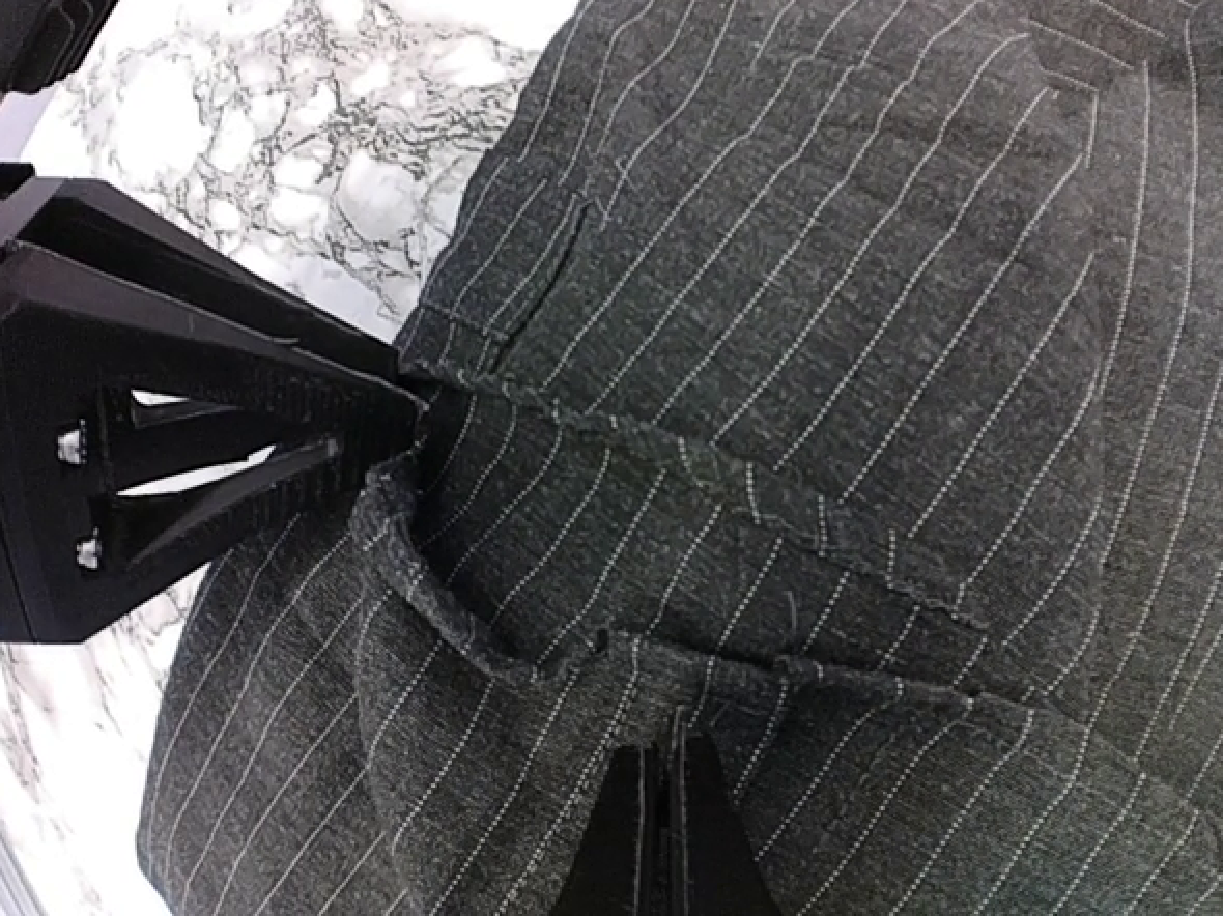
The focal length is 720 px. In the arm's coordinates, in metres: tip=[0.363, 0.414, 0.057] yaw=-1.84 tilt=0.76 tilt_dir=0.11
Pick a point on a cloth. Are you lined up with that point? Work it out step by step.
Cloth: at (855, 340)
Where the gripper would land, going straight down: (665, 756)
Gap right in the image ~ 0.032 m
Gap up in the image ~ 0.066 m
Image right, in the arm's axes = (cos(yaw), sin(yaw)) = (cos(-1.84), sin(-1.84)) = (-0.266, -0.964)
Image up, in the arm's axes = (-sin(yaw), cos(yaw)) = (0.964, -0.266)
Move = gap right * image right + gap up * image up = 0.032 * (-0.266, -0.964) + 0.066 * (0.964, -0.266) = (0.055, -0.048) m
Goal = tip + move = (0.363, 0.414) + (0.055, -0.048) = (0.418, 0.366) m
Length of the move = sqrt(0.055**2 + (-0.048)**2) = 0.073 m
Lined up (within 0.02 m)? 0.073 >= 0.02, so no
